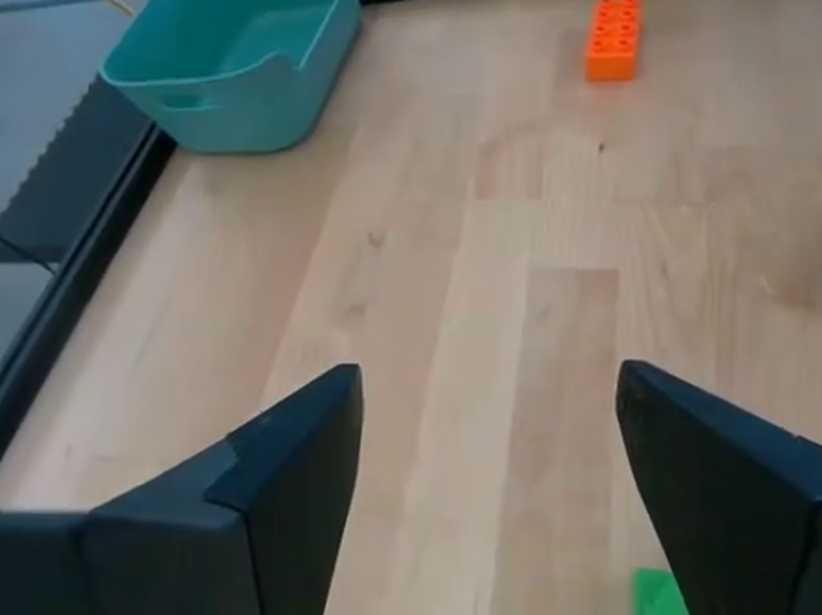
<question>Which direction in the picture, left or right, would the green block at x=656, y=585 travel if it were pushed directly toward the gripper?</question>
<answer>left</answer>
<question>Taking x to grow rightward, would the offset dx = x_centre - x_object for the green block at x=656, y=585 be negative or positive?</question>
<answer>negative</answer>
<question>To move the orange two-by-four block at x=611, y=47 toward the frame edge it is already nearest, should the wrist yaw left or right?</question>
<answer>left</answer>
<question>Would you be wrong to say the orange two-by-four block at x=611, y=47 is in neither the centre nor the right of the picture?</question>
<answer>yes</answer>
